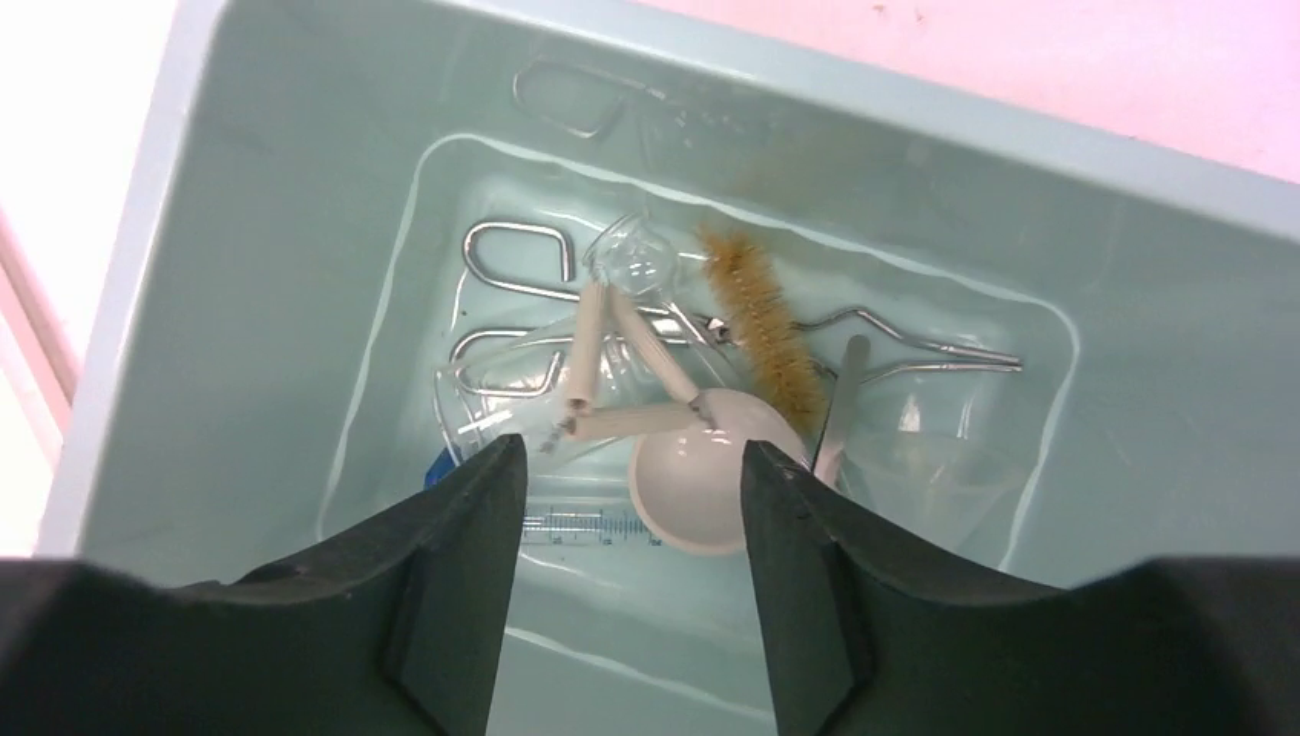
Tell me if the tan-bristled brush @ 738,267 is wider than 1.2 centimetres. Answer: yes
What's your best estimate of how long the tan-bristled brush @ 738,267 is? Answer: approx. 9.0 centimetres
